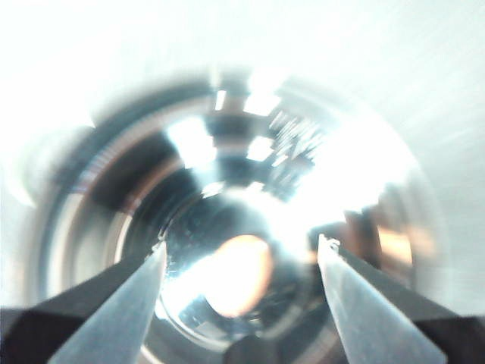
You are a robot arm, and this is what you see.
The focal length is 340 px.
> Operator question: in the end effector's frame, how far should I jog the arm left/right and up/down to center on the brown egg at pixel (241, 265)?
Shift 0.01 m to the left and 0.09 m down.
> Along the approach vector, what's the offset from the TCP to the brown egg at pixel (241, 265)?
Roughly 0.11 m ahead of the tips.
